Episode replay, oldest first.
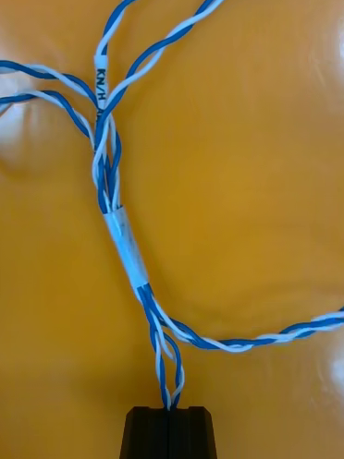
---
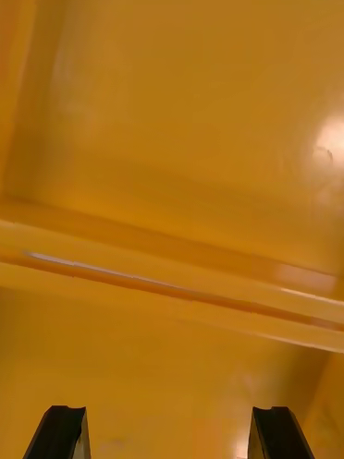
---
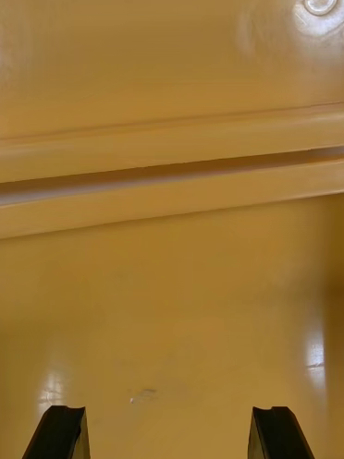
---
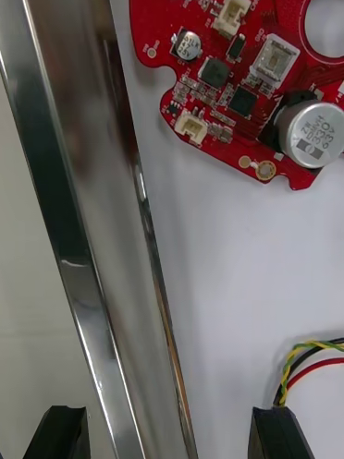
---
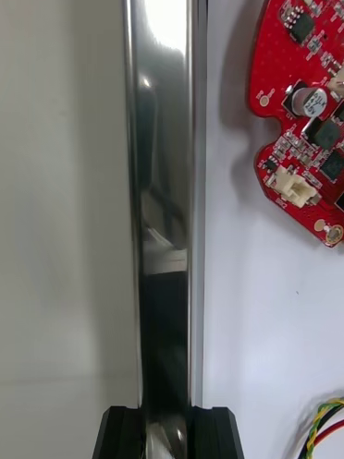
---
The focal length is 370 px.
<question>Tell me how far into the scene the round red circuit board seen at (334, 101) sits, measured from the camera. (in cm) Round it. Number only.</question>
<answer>10</answer>
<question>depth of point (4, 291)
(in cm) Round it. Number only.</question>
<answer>11</answer>
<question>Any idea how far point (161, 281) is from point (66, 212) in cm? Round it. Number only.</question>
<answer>4</answer>
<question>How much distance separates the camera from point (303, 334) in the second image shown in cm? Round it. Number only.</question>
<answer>23</answer>
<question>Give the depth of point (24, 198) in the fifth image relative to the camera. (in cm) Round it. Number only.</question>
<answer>10</answer>
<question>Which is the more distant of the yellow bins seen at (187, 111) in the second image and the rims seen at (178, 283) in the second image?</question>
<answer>yellow bins</answer>
